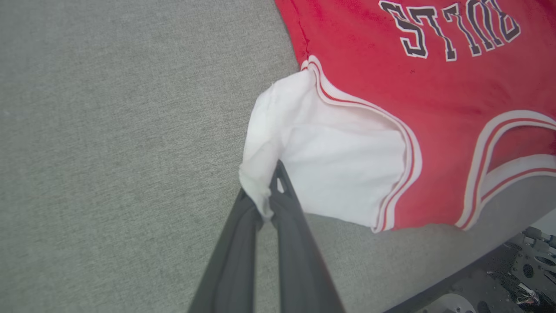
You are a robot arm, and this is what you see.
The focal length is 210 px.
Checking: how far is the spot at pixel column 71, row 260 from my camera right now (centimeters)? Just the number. 13.7
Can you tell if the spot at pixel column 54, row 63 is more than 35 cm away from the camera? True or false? False
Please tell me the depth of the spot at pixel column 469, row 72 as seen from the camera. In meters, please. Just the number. 0.197
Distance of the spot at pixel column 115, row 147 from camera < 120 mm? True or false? False
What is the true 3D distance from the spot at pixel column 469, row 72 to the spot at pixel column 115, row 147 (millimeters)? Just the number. 318
